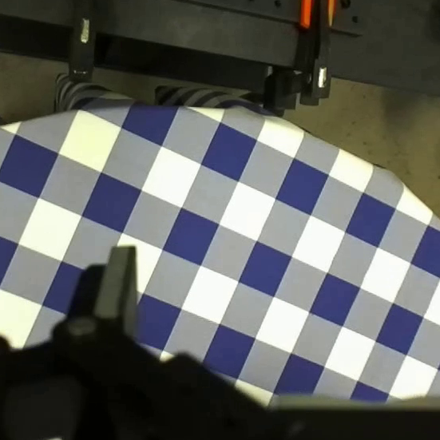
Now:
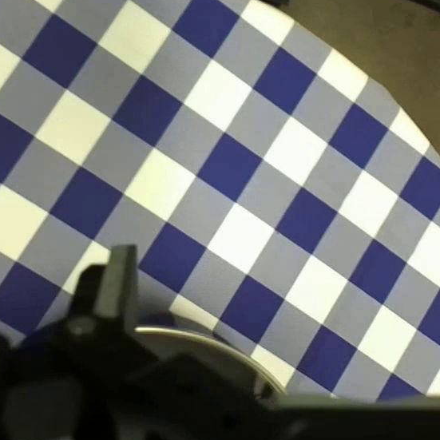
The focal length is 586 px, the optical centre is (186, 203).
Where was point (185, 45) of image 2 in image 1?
[214, 174]
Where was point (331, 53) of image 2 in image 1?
[339, 153]
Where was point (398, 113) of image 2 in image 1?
[403, 193]
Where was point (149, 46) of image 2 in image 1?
[184, 182]
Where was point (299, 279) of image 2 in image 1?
[333, 346]
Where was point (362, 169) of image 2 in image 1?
[376, 246]
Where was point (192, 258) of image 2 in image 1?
[243, 346]
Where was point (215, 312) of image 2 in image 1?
[267, 385]
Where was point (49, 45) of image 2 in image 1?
[102, 199]
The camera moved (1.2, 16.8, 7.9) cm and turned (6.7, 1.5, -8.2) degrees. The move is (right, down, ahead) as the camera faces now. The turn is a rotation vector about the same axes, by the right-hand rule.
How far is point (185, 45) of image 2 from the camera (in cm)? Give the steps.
Match in image 1: (214, 174)
Lens distortion: small
Corrected for the turn = (214, 174) rotated by (-6.7, -1.5, 8.2) degrees = (198, 246)
Parallax in y = 246 - 45 = 201 px
Pixels from centre = 246 - 203 = 43 px
Depth = (focal length * move down - pixels from centre * move ahead) / parallax = (586 * 16.8 - 43 * 7.9) / 201 = (9844.8 - 339.7) / 201 = 9505.1 / 201 = 47.3 cm
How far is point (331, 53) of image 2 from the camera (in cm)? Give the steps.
Match in image 1: (339, 153)
Lens distortion: small
Corrected for the turn = (339, 153) rotated by (-6.7, -1.5, 8.2) degrees = (323, 243)
Parallax in y = 243 - 53 = 190 px
Pixels from centre = 243 - 203 = 40 px
Depth = (focal length * move down - pixels from centre * move ahead) / parallax = (586 * 16.8 - 40 * 7.9) / 190 = (9844.8 - 316) / 190 = 9528.8 / 190 = 50.2 cm
